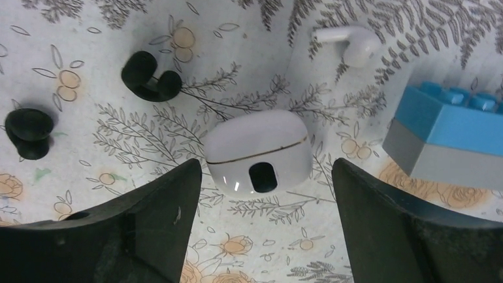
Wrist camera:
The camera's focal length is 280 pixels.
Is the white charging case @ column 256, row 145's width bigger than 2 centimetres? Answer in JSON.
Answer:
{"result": true}
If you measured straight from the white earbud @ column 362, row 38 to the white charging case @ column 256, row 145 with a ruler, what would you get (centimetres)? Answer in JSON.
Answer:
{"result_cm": 6.9}
